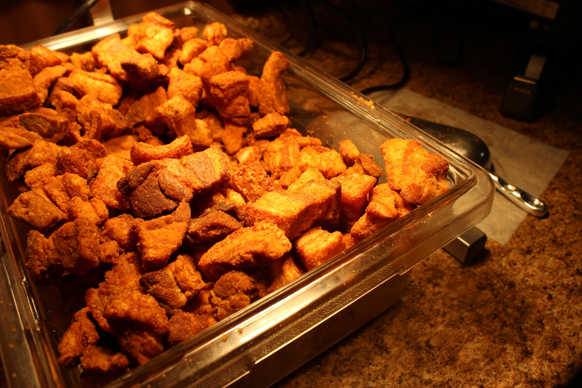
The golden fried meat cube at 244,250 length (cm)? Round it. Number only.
7

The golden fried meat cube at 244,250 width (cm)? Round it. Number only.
3

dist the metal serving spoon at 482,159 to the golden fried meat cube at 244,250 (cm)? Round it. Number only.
35

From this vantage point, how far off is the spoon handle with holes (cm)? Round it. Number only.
60

